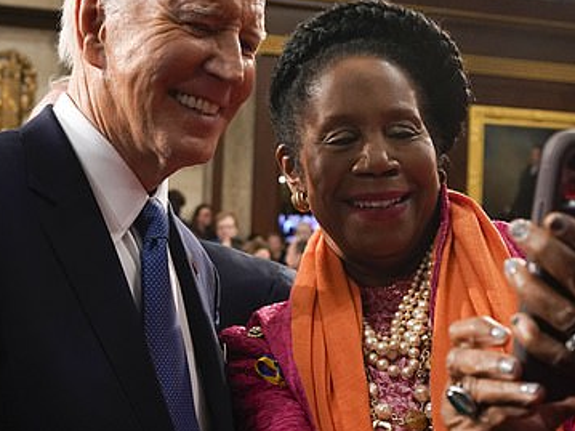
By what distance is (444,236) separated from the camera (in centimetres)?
174

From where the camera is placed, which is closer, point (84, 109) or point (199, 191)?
point (84, 109)

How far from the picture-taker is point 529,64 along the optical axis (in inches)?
493

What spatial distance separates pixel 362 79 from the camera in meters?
1.74

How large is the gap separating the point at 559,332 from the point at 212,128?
861 millimetres

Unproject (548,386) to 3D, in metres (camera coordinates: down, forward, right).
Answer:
(0.18, 1.11, 0.27)

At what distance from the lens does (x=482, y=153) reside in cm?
1237

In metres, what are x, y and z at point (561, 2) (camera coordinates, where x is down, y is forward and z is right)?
(-2.46, 12.36, 3.16)

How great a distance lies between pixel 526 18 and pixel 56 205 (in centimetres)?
1118

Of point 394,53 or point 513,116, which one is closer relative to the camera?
point 394,53

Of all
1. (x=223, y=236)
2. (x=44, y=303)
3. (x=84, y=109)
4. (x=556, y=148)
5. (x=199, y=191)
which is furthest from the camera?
(x=199, y=191)

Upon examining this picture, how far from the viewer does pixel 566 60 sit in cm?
1277

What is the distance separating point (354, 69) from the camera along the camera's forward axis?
5.74 ft

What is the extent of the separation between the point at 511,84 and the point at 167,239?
1124 centimetres

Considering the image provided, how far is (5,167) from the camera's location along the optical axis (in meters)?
1.64

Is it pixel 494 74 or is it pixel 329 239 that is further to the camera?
pixel 494 74

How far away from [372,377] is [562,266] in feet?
2.34

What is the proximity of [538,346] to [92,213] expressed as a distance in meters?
0.82

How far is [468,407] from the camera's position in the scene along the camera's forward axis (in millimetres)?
1177

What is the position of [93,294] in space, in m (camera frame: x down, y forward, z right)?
(0.12, 1.58, -0.29)

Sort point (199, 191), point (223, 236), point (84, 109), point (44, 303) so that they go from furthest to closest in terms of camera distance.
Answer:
point (199, 191) > point (223, 236) > point (84, 109) > point (44, 303)

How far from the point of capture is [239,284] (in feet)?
7.48

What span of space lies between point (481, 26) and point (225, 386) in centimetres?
1086
